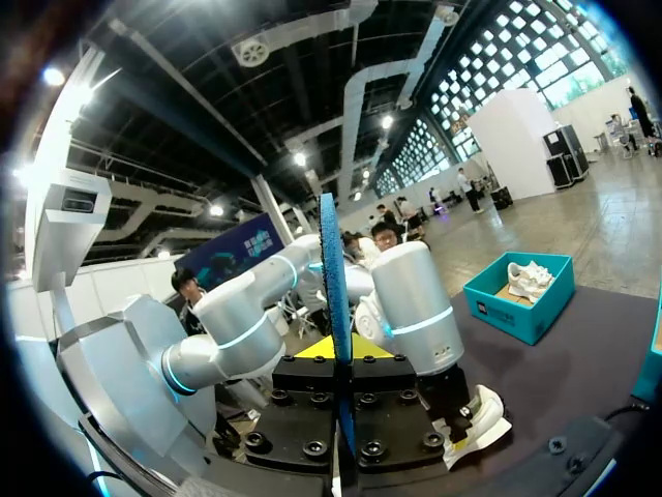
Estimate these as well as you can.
Give me the depth of the surface at [521, 199]. Report lengths in centimeters. 425 cm.
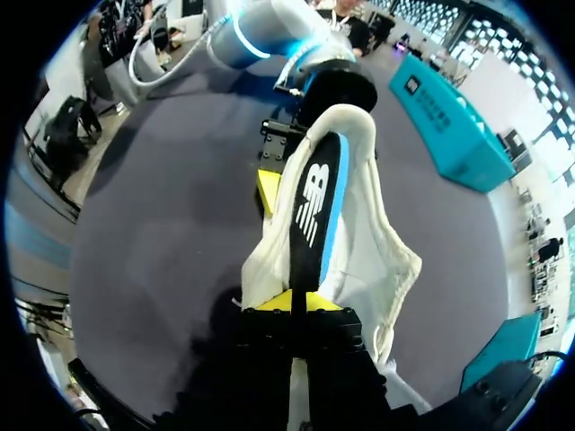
Give me the depth of the surface at [411, 153]. Report lengths in centimeters. 31 cm.
